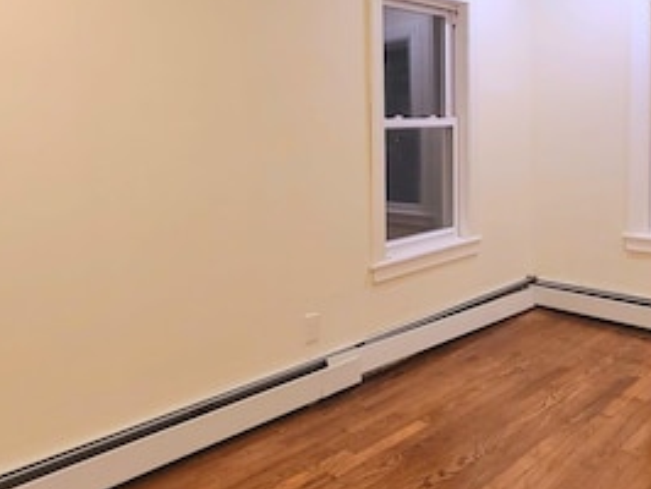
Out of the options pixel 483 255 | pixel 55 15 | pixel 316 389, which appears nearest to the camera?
pixel 55 15

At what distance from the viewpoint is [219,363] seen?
2.61 metres

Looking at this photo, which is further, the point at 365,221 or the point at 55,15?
the point at 365,221

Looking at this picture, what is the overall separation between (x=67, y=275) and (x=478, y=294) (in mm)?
2540

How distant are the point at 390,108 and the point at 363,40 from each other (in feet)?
1.71

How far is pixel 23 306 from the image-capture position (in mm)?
2052

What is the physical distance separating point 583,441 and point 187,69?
84.5 inches

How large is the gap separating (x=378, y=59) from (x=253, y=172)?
916mm

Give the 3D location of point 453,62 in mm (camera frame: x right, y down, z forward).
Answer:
(774, -1115, 3671)

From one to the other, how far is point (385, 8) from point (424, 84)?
0.55 metres

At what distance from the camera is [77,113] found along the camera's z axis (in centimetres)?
207

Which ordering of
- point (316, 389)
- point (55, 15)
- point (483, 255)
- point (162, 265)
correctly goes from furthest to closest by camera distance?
point (483, 255), point (316, 389), point (162, 265), point (55, 15)

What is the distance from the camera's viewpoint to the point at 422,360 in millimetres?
3485

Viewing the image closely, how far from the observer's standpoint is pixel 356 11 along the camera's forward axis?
2.90 m

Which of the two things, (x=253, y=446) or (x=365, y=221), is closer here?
(x=253, y=446)

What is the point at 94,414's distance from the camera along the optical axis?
89.4 inches

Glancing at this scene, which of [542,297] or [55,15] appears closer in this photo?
[55,15]

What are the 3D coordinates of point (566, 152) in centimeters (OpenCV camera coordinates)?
(157, -62, 403)

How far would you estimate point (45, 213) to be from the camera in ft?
6.75

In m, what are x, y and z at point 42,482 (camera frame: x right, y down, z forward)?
(-0.92, 0.76, 2.14)

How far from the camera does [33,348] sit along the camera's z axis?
6.87 feet

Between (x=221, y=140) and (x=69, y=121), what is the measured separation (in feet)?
1.99

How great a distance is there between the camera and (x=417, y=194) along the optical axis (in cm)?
373
